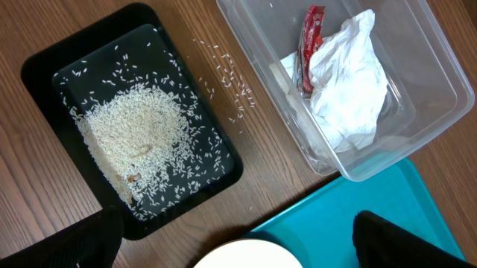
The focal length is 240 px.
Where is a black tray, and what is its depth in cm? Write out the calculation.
Position in the image: (62, 56)
Edge pixels: (79, 32), (186, 211)
Size in pixels = sqrt((186 - 79)**2 + (211 - 32)**2) = 209 px
True size ~ 27.5 cm
Distance = focal length * true size / size in pixels = 240 * 27.5 / 209 = 31.6 cm
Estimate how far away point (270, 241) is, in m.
0.365
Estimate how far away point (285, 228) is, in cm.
36.7
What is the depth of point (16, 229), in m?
0.336
